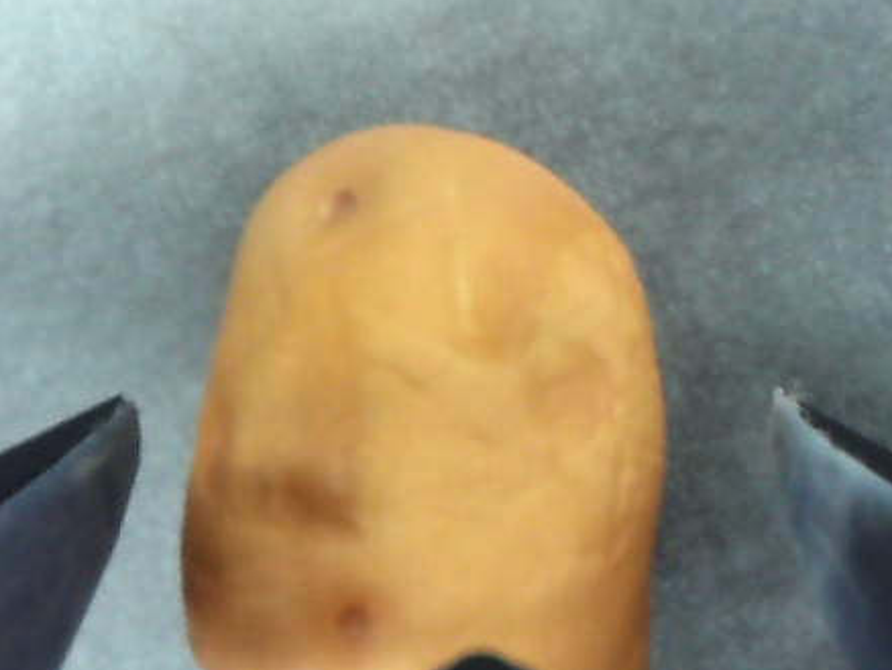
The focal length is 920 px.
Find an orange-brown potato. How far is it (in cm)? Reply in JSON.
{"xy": [436, 428], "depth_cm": 9.6}
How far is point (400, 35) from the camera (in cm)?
15.9
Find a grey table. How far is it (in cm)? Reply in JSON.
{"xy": [47, 1], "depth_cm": 16.9}
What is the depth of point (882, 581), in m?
0.107
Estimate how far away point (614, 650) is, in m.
0.102
